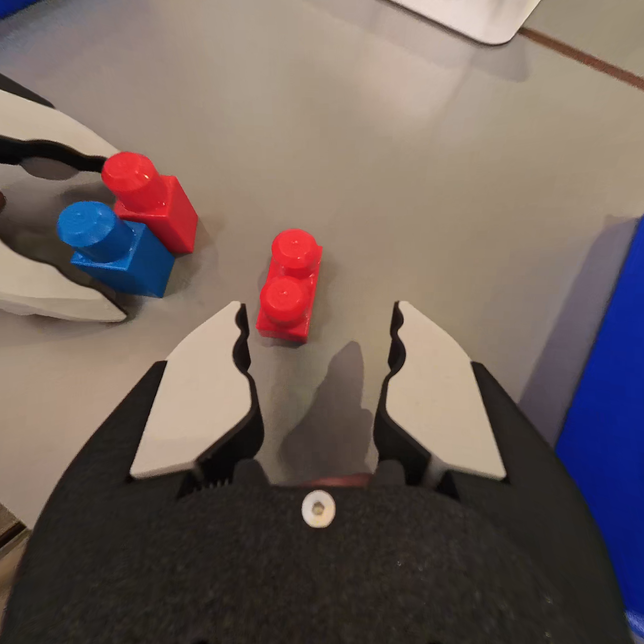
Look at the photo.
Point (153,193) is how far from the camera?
15.0 centimeters
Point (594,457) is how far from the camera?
13.7 centimeters
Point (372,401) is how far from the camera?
16.9 centimeters
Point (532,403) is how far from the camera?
17.4 centimeters
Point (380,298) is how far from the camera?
19.1 centimeters
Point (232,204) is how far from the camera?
20.8 centimeters
